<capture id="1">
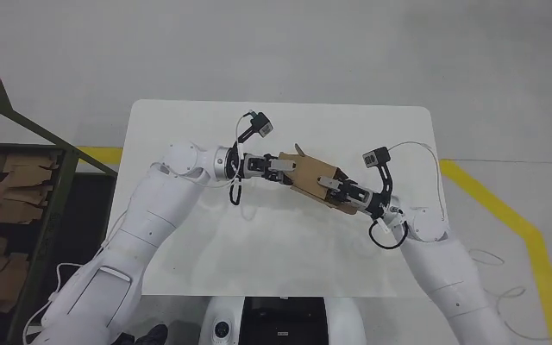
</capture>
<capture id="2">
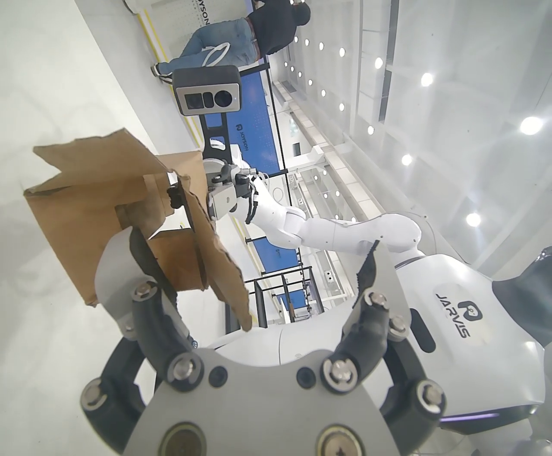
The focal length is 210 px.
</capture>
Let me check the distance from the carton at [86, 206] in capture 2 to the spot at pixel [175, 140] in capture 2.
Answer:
roughly 2.51 metres
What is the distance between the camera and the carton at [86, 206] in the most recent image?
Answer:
roughly 0.10 metres
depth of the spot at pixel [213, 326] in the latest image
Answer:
roughly 1.98 metres
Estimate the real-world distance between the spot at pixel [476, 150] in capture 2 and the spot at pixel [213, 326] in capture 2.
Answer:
roughly 3.91 metres
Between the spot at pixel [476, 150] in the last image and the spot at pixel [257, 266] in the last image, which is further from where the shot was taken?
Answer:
the spot at pixel [257, 266] in the last image
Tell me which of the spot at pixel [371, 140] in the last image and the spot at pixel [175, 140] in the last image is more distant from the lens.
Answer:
the spot at pixel [371, 140] in the last image
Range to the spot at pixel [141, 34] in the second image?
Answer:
roughly 1.93 metres
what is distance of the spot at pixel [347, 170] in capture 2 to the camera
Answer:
roughly 5.14 metres
